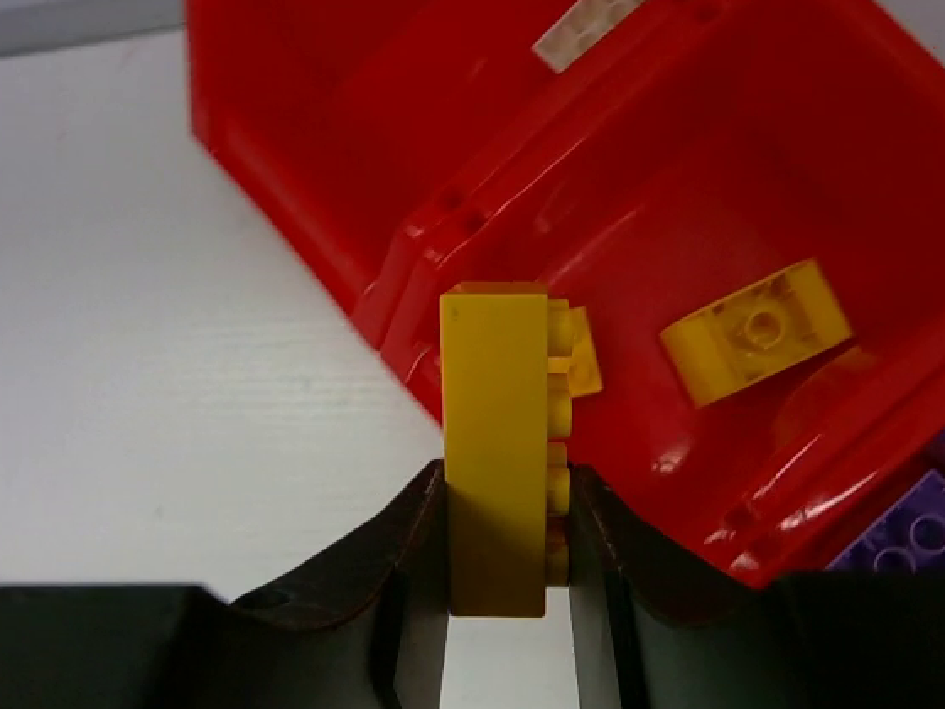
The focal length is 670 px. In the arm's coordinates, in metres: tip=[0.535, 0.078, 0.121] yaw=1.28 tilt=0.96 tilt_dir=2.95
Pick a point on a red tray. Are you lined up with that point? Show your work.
Red tray: at (756, 125)
Spot straight below the gripper: (509, 477)
Gap right in the image ≈ 0.080 m
Gap up in the image ≈ 0.128 m
Image right, in the arm's axes = (cos(yaw), sin(yaw)) = (cos(1.28), sin(1.28)) = (0.287, 0.958)
Image up, in the arm's axes = (-sin(yaw), cos(yaw)) = (-0.958, 0.287)
Move = gap right × image right + gap up × image up = 0.080 × (0.287, 0.958) + 0.128 × (-0.958, 0.287) = (-0.100, 0.113) m
Goal = tip + move = (0.535, 0.078) + (-0.100, 0.113) = (0.435, 0.191) m
Distance to move = √((-0.100)² + 0.113²) = 0.151 m
Lined up (within 0.02 m)? 0.151 ≥ 0.02, so no
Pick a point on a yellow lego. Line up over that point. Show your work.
Yellow lego: at (787, 318)
Spot straight below the gripper: (509, 477)
Gap right in the image ≈ 0.084 m
Gap up in the image ≈ 0.051 m
Image right, in the arm's axes = (cos(yaw), sin(yaw)) = (cos(1.28), sin(1.28)) = (0.287, 0.958)
Image up, in the arm's axes = (-sin(yaw), cos(yaw)) = (-0.958, 0.287)
Move = gap right × image right + gap up × image up = 0.084 × (0.287, 0.958) + 0.051 × (-0.958, 0.287) = (-0.025, 0.095) m
Goal = tip + move = (0.535, 0.078) + (-0.025, 0.095) = (0.510, 0.173) m
Distance to move = √((-0.025)² + 0.095²) = 0.098 m
Lined up before the move (within 0.02 m)? 0.098 ≥ 0.02, so no
